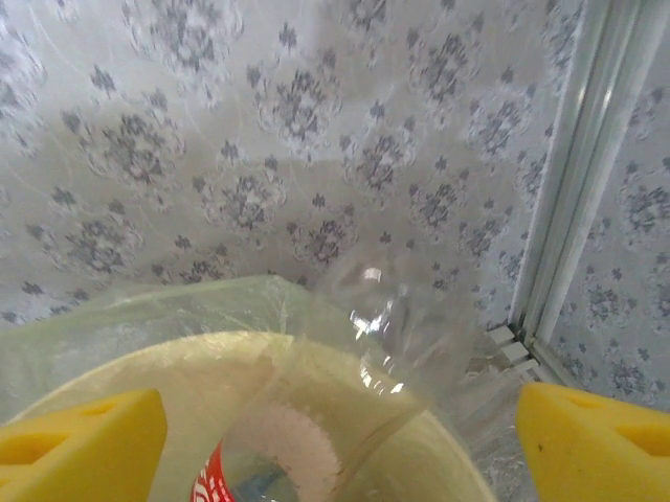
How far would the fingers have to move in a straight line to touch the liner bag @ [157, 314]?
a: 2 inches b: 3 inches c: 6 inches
c
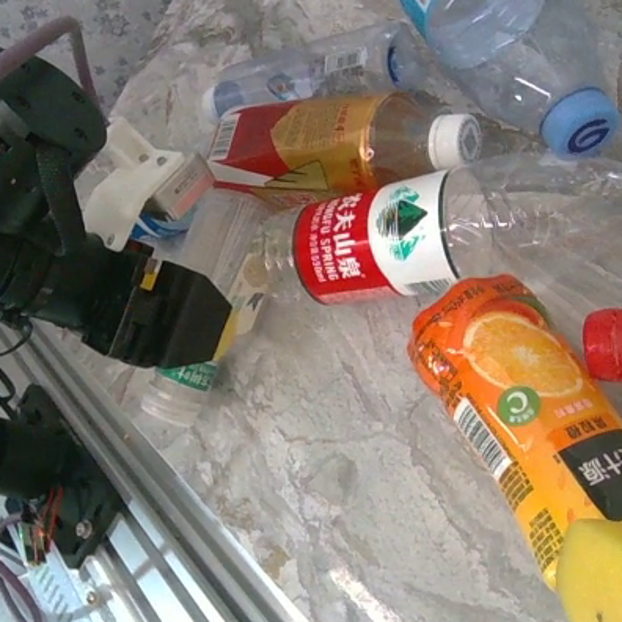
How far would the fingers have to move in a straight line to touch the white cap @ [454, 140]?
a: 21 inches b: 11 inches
b
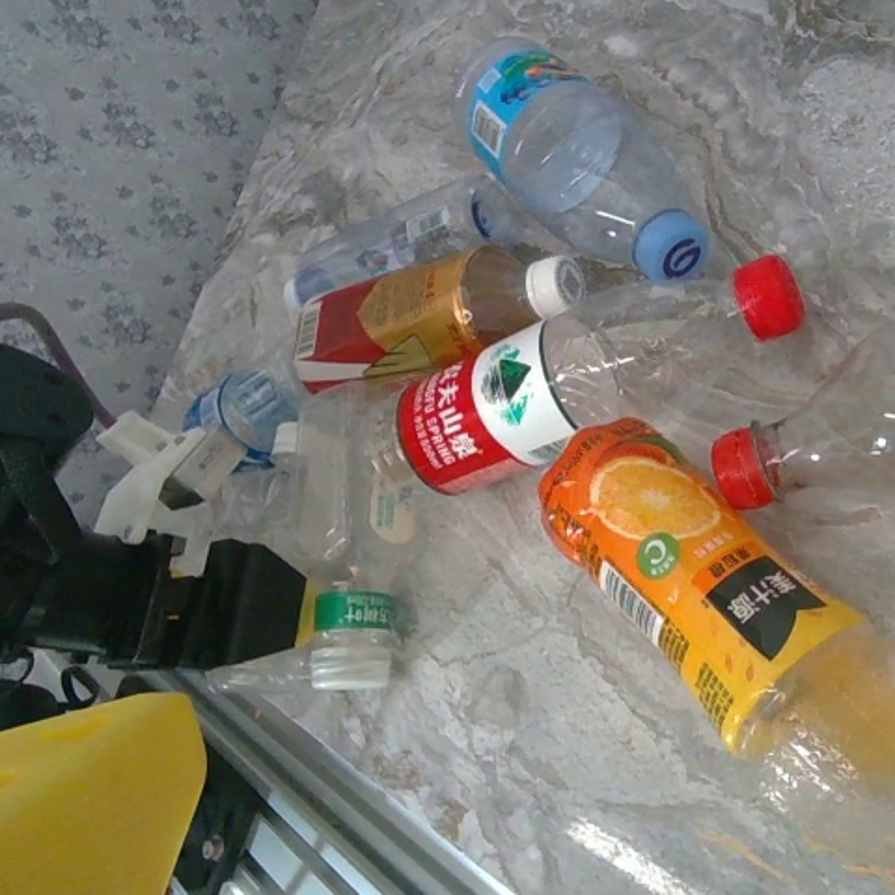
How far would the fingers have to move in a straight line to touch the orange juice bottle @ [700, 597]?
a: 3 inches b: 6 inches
b
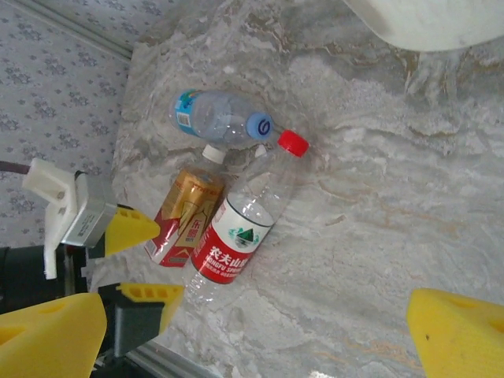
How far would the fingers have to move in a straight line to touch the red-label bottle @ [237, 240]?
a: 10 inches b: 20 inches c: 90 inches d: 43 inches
a
